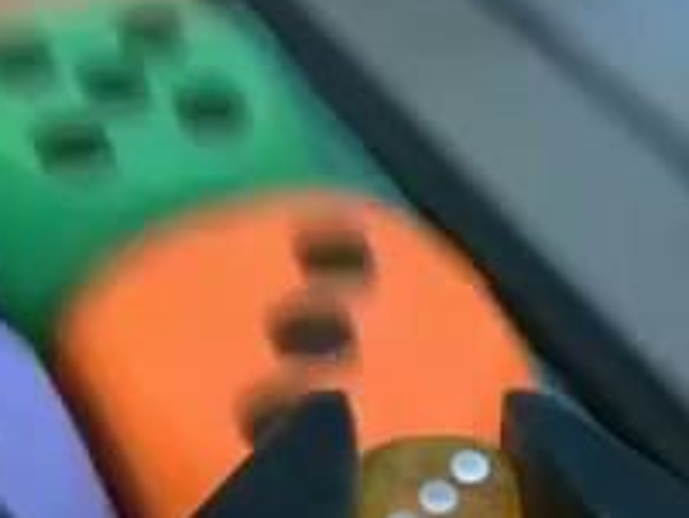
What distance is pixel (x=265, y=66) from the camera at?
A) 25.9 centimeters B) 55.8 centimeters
A
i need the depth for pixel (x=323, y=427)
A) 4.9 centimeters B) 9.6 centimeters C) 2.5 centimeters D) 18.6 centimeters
B
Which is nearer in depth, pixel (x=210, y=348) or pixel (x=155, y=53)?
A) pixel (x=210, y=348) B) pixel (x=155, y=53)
A
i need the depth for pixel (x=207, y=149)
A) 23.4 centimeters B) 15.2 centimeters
A
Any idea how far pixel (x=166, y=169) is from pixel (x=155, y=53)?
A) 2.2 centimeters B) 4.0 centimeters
B
